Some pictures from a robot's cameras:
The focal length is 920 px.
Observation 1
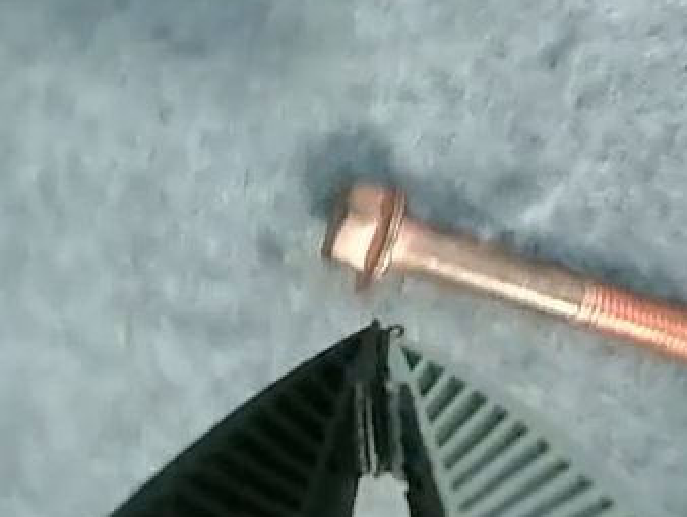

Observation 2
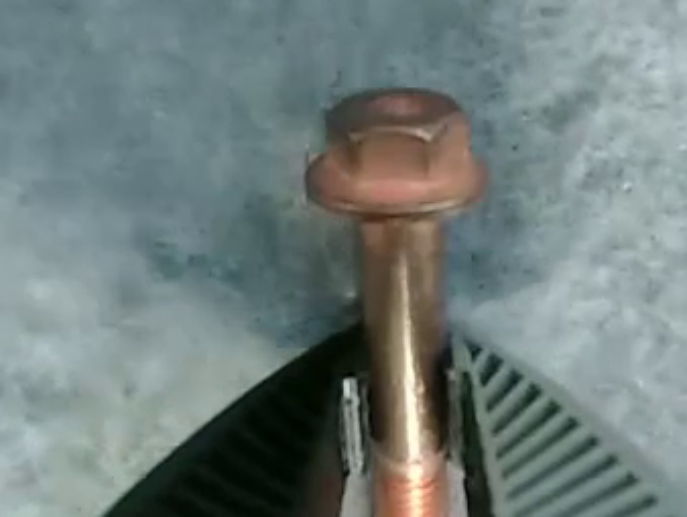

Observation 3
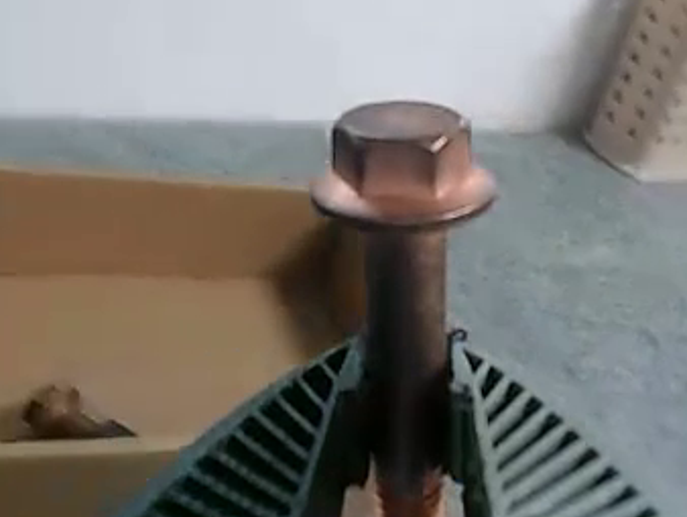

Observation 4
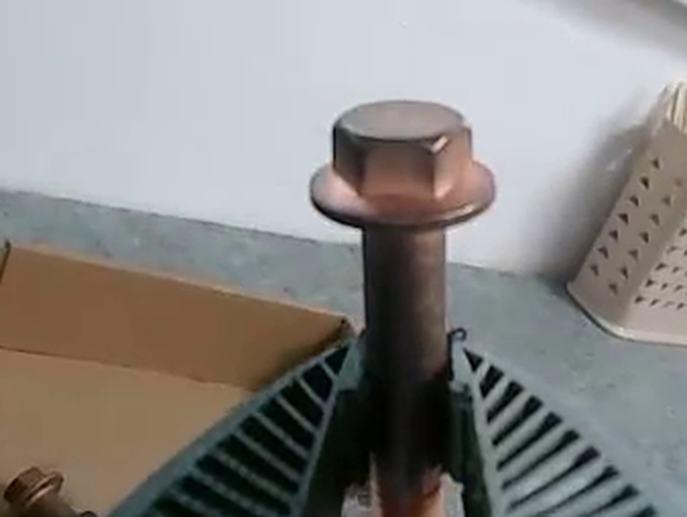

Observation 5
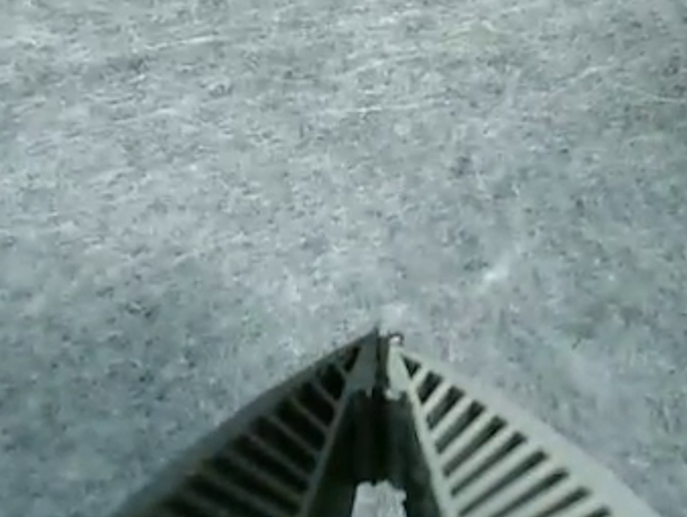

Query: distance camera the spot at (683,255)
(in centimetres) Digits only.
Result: 18.0
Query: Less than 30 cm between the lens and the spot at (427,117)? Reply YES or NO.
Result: YES
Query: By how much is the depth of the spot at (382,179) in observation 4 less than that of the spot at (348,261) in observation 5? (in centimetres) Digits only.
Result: 7.9
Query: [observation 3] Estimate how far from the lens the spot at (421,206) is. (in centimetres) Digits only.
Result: 10.2
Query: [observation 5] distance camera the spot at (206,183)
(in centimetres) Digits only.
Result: 18.7
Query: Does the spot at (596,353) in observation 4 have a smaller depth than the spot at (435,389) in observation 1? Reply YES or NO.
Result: NO
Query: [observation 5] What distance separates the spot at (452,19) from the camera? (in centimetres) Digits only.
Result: 20.2
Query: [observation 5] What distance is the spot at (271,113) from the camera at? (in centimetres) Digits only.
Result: 19.3
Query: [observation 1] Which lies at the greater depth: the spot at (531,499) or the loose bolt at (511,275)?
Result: loose bolt at (511,275)
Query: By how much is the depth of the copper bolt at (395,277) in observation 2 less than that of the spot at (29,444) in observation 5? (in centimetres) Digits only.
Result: 5.9
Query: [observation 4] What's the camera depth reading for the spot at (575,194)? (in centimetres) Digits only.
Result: 65.9
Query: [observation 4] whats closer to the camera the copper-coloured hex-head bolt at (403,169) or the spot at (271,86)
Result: copper-coloured hex-head bolt at (403,169)
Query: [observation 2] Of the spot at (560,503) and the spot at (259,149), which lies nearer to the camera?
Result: spot at (560,503)
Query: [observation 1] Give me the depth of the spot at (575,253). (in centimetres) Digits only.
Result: 16.7
